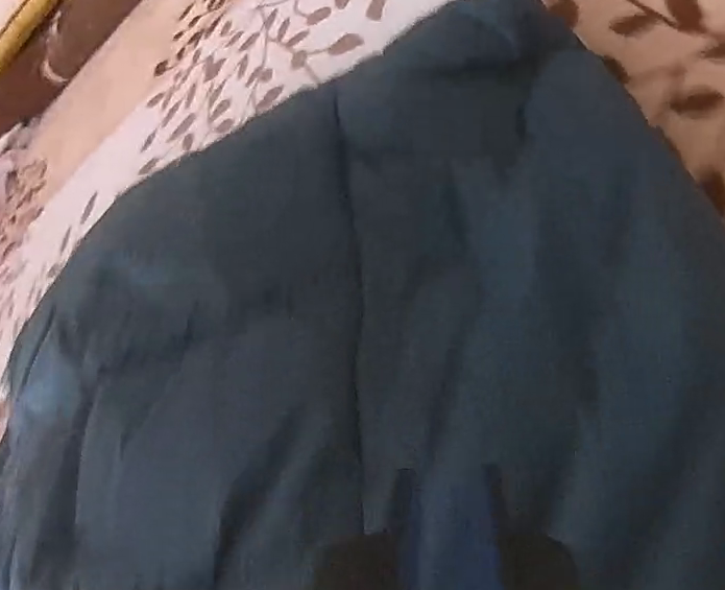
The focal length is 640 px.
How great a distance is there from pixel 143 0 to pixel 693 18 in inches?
32.77

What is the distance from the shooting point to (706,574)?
4.54 inches

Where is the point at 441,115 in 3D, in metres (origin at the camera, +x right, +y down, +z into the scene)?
(0.028, -0.067, 0.236)

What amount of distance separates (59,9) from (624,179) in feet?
3.587

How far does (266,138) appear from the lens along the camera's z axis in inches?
11.14

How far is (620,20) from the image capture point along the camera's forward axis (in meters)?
0.249

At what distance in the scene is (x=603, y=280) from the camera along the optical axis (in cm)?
17.5

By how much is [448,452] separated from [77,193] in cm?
64.2

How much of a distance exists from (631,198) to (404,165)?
8.8 cm

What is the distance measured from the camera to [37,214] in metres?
0.790

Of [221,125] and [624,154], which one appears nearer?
[624,154]

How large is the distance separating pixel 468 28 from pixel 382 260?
0.101 meters

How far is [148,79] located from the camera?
663 millimetres

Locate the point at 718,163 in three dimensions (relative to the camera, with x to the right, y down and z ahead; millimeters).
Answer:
(122, -48, 198)

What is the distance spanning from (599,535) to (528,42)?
180 mm

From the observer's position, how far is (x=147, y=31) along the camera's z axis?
0.748 metres

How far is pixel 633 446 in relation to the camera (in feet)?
0.456

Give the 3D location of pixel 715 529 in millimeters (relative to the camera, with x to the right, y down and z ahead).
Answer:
(75, 50, 119)

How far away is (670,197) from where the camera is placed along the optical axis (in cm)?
17.0
